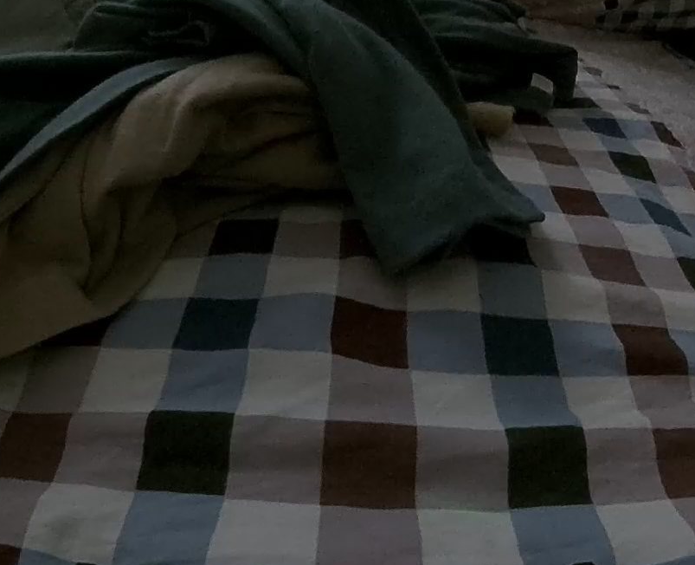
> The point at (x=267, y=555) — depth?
105 mm
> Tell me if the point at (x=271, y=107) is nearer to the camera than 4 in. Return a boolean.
false
